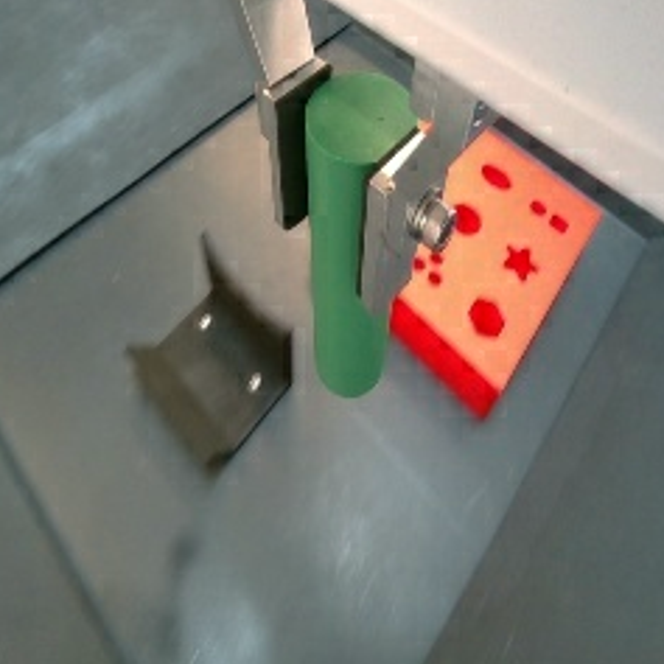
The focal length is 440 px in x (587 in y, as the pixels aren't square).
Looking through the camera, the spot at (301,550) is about 373 mm away.
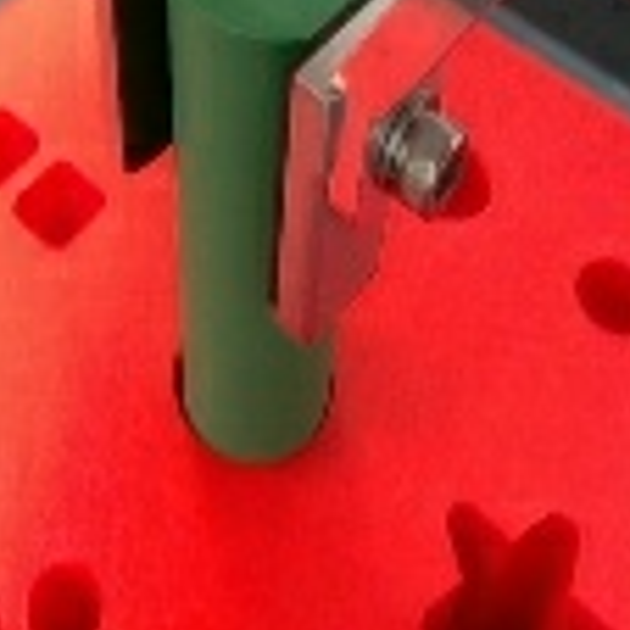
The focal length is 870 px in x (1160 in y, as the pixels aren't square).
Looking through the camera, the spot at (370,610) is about 169 mm away.
